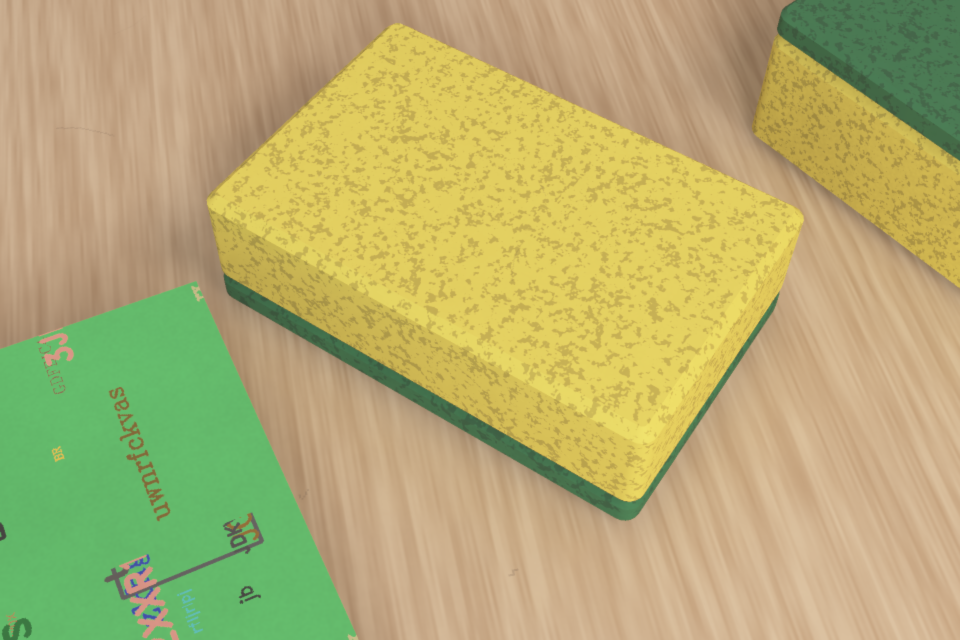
Let me know the depth of the sponge at pixel (x=506, y=261). Use centimetres.
About 23.0 cm
At what distance from the camera does the spot at (x=85, y=562) appear, in centimetres?
About 20.1 cm
What is the distance between the camera and the spot at (x=888, y=481), in centimetres?
About 23.8 cm
I want to know how far the spot at (x=393, y=176) is from the camera. Use centimetres.
About 24.2 cm
